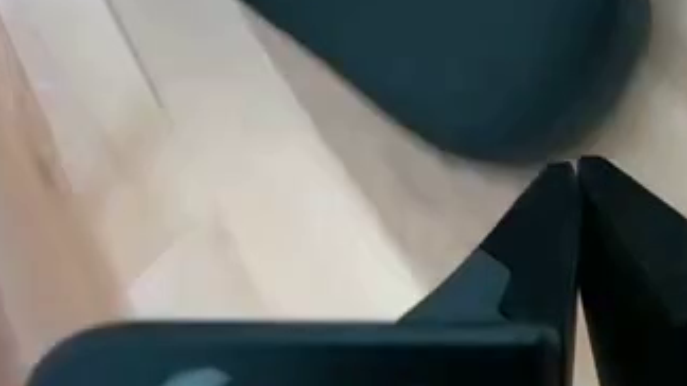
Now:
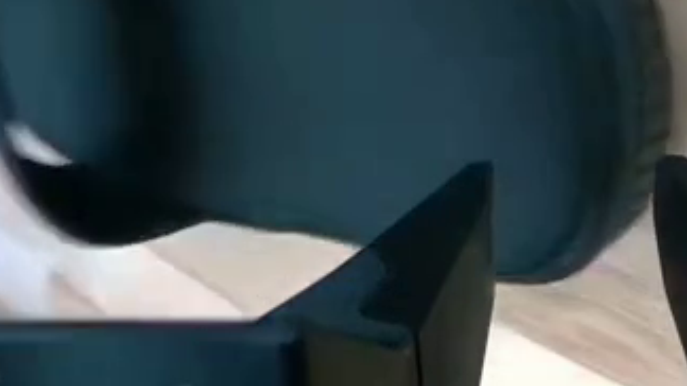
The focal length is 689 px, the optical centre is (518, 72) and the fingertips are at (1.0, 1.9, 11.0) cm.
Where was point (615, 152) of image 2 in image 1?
[549, 123]
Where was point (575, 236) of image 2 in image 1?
[476, 154]
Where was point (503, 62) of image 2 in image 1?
[521, 36]
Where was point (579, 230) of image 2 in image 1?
[482, 152]
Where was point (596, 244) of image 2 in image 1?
[480, 161]
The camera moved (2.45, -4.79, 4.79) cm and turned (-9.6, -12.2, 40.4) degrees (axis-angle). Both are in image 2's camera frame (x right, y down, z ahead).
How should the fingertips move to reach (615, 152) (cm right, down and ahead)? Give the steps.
In image 1: (549, 123)
Lens distortion: small
Without the rotation = (549, 123) rotated by (9.6, 12.2, -40.4) degrees = (675, -69)
Parallax in y = -69 − 152 = -221 px
Pixels from centre = -69 − 72 = -141 px
Depth = (focal length × move down − pixels from centre × move ahead) ÷ parallax = (689 × (-4.79) − (-141) × 4.79) ÷ (-221) = (-3300.31 − (-675.39)) ÷ (-221) = -2624.92 ÷ (-221) = 11.9 cm
Right of the camera = (x − centre x) × depth ÷ focal length = (615 − 518) × 11.9 ÷ 689 = 1.7 cm
Down from the camera = (y − centre y) × depth ÷ focal length = (152 − 72) × 11.9 ÷ 689 = 1.4 cm
Offset = (right, down, depth) − fingertips = (1.7, 1.4, 11.9) − (1.0, 1.9, 11.0) = (0.7, -0.5, 0.9) cm
Between the fingers? maybe
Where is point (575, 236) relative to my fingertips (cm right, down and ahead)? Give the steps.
In image 1: (476, 154)
Lens distortion: small
Without the rotation = (476, 154) rotated by (9.6, 12.2, -40.4) degrees = (636, 5)
Parallax in y = 5 − 236 = -231 px
Pixels from centre = 5 − 72 = -67 px
Depth = (focal length × move down − pixels from centre × move ahead) ÷ parallax = (689 × (-4.79) − (-67) × 4.79) ÷ (-231) = (-3300.31 − (-320.93)) ÷ (-231) = -2979.38 ÷ (-231) = 12.9 cm
Right of the camera = (x − centre x) × depth ÷ focal length = (575 − 518) × 12.9 ÷ 689 = 1.1 cm
Down from the camera = (y − centre y) × depth ÷ focal length = (236 − 72) × 12.9 ÷ 689 = 3.1 cm
Offset = (right, down, depth) − fingertips = (1.1, 3.1, 12.9) − (1.0, 1.9, 11.0) = (0.1, 1.2, 1.9) cm
Between the fingers? maybe
